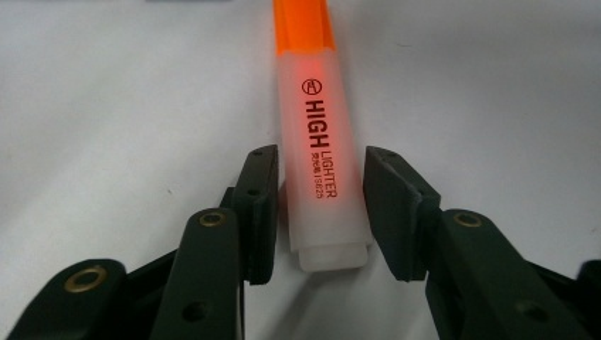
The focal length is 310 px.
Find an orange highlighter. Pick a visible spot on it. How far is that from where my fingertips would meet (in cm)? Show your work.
Where the fingertips would meet: at (328, 187), depth ≈ 11.2 cm
Orange highlighter: at (330, 234), depth ≈ 8.9 cm
Forward = object depth - fingertip depth = 8.9 - 11.2 = -2.3 cm
Right of the fingertips ≈ -0.1 cm
Down from the fingertips ≈ 1.2 cm
Total distance = √(forward² + right² + down²) = √((-2.3)² + (-0.1)² + 1.2²) = 2.6 cm
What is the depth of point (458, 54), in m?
0.139
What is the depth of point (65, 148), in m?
0.116
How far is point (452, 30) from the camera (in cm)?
14.4
